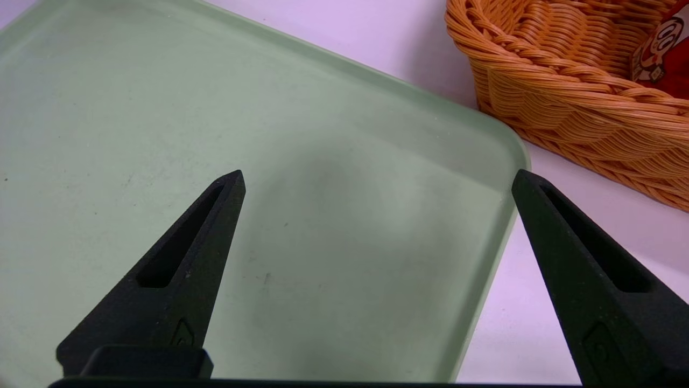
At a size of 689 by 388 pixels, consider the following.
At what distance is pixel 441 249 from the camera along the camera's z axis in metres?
0.202

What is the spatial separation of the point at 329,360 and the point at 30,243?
18.9 centimetres

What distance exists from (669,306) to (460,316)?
126 millimetres

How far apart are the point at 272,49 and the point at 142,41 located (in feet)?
0.338

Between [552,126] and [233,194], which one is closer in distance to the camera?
[233,194]

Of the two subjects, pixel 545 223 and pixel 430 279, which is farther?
pixel 430 279

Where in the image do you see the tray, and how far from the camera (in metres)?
(161, 108), 0.244 metres

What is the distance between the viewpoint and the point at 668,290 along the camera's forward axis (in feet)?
0.236

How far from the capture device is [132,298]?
6.9cm

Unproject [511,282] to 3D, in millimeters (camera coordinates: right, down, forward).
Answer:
(94, 50, 199)

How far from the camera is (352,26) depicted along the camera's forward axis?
10.90 inches

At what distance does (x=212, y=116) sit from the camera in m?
0.241

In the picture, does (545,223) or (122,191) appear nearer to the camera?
(545,223)

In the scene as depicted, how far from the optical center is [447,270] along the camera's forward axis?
19.7 cm

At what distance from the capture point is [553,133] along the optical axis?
0.699 ft

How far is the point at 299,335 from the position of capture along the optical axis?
0.604 feet

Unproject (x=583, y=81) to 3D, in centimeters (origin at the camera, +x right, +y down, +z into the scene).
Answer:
(10.1, -4.9, 14.8)

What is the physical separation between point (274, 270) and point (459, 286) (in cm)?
10.4
